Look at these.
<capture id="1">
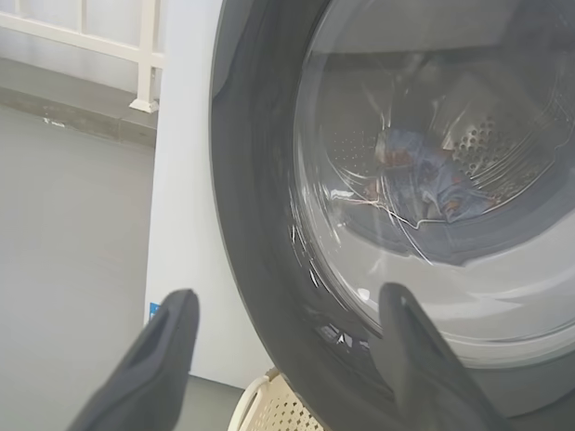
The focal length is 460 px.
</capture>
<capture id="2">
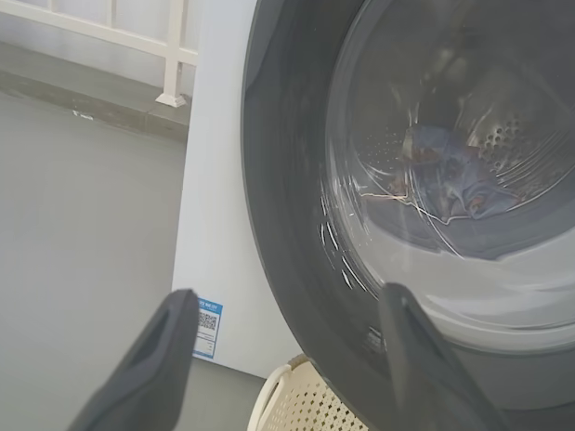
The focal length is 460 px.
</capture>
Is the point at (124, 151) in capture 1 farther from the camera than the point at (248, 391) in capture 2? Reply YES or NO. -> YES
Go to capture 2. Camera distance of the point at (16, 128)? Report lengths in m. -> 1.207 meters
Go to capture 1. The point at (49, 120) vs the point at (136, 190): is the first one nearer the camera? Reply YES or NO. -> NO
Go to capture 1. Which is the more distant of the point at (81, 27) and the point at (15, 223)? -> the point at (81, 27)
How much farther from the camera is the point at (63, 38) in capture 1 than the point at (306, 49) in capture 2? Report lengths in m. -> 0.744 meters
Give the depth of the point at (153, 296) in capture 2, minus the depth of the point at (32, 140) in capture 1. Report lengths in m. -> -0.422 meters
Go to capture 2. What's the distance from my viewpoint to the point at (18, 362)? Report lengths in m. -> 0.628 meters
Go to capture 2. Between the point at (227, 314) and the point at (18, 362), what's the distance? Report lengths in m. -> 0.299 meters
